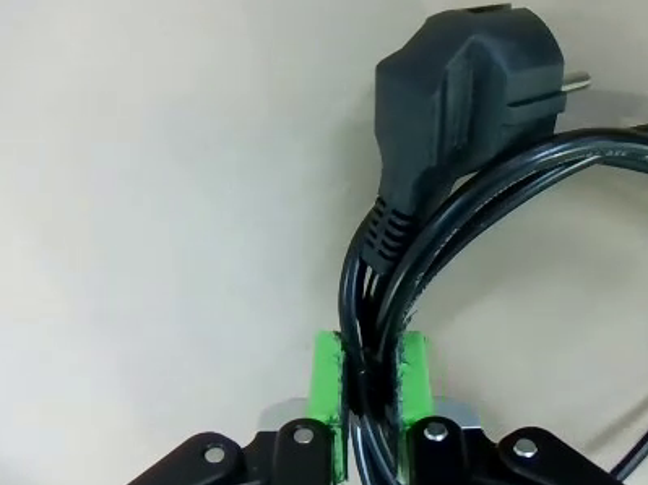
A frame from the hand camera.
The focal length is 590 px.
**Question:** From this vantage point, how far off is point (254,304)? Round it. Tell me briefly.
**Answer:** Approximately 19 centimeters.

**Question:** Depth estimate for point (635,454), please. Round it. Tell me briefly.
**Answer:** 19 centimeters, roughly.

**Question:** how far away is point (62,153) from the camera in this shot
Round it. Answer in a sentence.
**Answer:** I'd say 19 centimeters.

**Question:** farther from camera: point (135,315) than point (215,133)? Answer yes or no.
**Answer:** yes

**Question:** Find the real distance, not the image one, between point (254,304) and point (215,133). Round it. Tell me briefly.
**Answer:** Somewhere around 6 centimeters.

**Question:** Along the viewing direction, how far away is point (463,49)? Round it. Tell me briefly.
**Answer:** Roughly 11 centimeters from the viewpoint.

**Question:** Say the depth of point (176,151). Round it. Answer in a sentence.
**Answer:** The camera is 18 centimeters from point (176,151).

